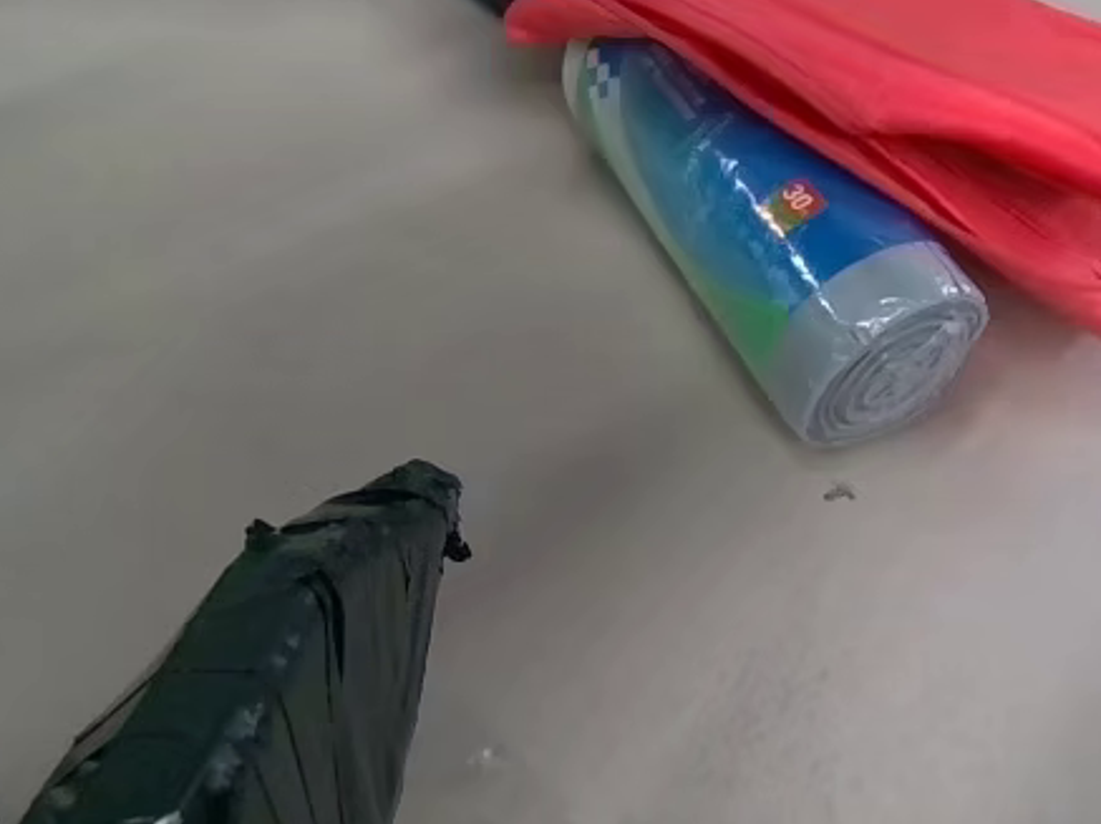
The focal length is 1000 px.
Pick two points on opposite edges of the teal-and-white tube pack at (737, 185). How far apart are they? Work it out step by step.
Physical span: about 12.9 cm
Edges: (620, 44), (925, 409)
Apparent span = sqrt((925 - 620)^2 + (409 - 44)^2) = 476 px
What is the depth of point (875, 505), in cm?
24.2
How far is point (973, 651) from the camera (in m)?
0.221
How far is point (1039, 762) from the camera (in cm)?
20.7
